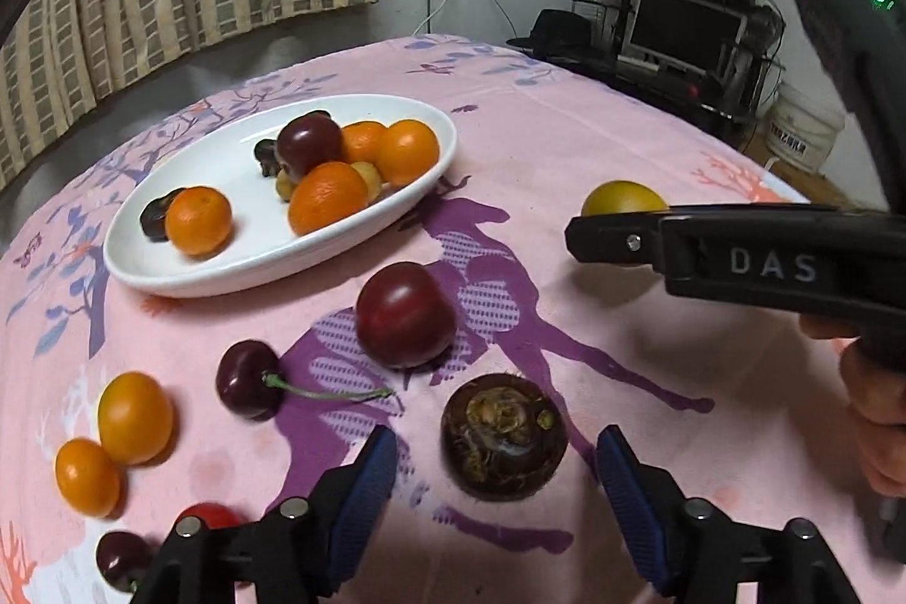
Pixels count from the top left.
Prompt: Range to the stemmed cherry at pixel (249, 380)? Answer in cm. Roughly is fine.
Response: Around 12 cm

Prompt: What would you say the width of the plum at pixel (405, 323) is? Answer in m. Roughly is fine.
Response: Around 0.04 m

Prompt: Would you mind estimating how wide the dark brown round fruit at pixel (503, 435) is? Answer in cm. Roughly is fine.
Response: Around 4 cm

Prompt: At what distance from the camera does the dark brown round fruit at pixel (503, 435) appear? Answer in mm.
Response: Around 113 mm

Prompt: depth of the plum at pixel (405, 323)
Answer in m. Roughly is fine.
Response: Around 0.13 m

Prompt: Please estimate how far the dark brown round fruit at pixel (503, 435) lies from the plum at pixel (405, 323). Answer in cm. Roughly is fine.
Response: Around 5 cm

